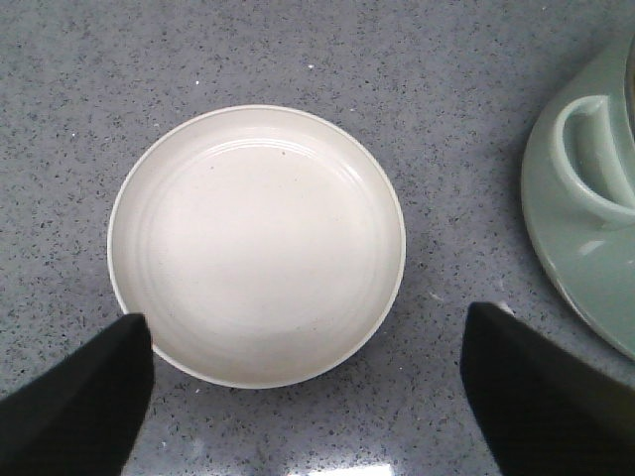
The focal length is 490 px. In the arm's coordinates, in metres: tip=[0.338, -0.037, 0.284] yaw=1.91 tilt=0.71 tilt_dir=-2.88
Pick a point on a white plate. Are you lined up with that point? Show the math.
White plate: pixel (256, 233)
Going straight down, the gripper lands at: (279, 367)
Error right in the picture ≈ -0.017 m
Error up in the picture ≈ 0.092 m
Picture right, in the arm's axes = (cos(yaw), sin(yaw)) = (cos(1.91), sin(1.91)) = (-0.333, 0.943)
Picture up, in the arm's axes = (-sin(yaw), cos(yaw)) = (-0.943, -0.333)
Move = error right × picture right + error up × picture up = -0.017 × (-0.333, 0.943) + 0.092 × (-0.943, -0.333) = (-0.081, -0.047) m
Goal = tip + move = (0.338, -0.037) + (-0.081, -0.047) = (0.257, -0.084) m
Length of the move = √((-0.081)² + (-0.047)²) = 0.094 m
Lined up (within 0.02 m)? 0.094 ≥ 0.02, so no
